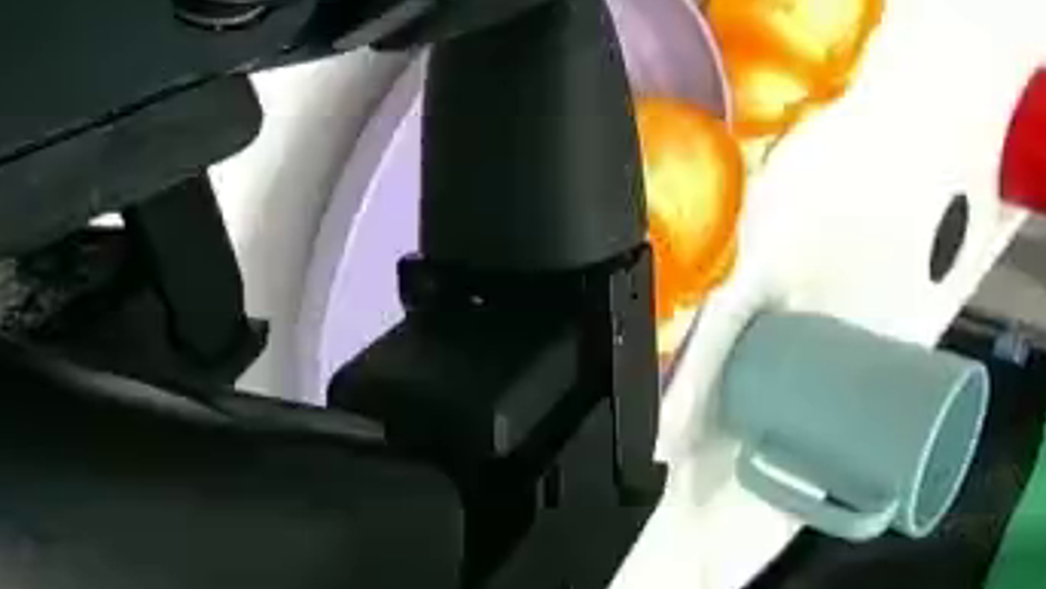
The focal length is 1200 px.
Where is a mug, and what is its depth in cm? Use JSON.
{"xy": [849, 422], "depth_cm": 49.2}
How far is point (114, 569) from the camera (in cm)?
6.1
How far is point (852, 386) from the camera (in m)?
0.501
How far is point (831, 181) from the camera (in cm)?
56.1
